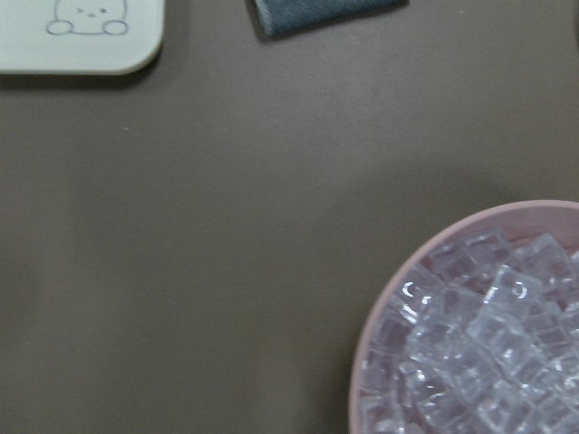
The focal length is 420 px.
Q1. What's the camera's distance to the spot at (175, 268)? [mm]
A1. About 293 millimeters.

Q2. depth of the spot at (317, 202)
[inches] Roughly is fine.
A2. Its depth is about 12 inches.

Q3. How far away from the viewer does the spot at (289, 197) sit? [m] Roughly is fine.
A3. Looks like 0.30 meters.

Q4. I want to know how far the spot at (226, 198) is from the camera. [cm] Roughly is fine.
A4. The depth is 30 centimeters.

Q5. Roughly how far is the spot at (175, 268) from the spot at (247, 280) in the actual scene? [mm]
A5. approx 51 millimeters

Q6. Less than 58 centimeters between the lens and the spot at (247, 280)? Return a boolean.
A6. true

